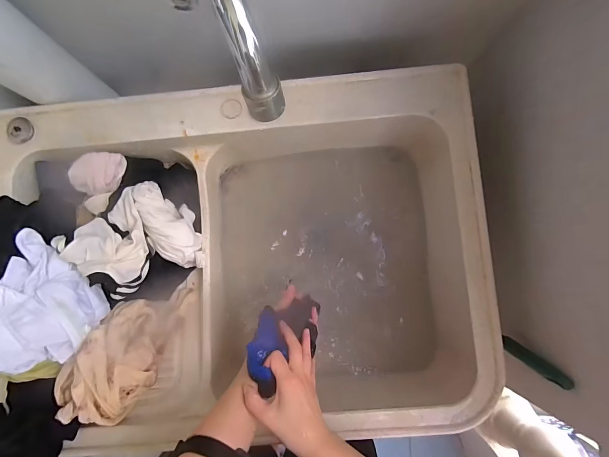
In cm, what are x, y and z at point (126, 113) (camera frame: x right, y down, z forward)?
(-31.8, -20.4, 56.4)

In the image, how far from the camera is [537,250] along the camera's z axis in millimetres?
540

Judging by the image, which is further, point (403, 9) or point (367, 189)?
point (367, 189)

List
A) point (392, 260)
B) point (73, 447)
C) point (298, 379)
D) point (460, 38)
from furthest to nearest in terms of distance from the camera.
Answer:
point (392, 260) → point (460, 38) → point (73, 447) → point (298, 379)

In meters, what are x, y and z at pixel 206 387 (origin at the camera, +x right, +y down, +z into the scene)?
(-0.167, 0.269, 0.540)

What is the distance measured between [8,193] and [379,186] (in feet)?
2.346

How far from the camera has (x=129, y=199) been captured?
1.855 ft

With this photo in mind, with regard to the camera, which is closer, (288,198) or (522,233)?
(522,233)

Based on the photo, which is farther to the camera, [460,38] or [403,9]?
[460,38]

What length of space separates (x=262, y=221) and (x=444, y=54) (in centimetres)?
50.4

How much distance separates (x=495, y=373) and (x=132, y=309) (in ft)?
1.994

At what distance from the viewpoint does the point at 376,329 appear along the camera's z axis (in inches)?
26.62

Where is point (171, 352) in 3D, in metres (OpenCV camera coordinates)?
(-0.244, 0.226, 0.580)

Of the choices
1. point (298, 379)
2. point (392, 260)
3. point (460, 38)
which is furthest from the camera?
point (392, 260)

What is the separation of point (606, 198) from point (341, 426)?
0.491 metres

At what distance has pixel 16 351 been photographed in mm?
441

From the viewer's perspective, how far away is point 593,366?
1.486ft

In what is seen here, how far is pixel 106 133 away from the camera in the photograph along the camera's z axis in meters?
0.571

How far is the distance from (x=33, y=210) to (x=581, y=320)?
2.873 feet

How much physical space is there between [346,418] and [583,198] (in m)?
0.475

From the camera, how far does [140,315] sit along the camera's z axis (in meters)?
0.556

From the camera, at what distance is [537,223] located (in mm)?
538

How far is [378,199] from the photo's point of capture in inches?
29.66
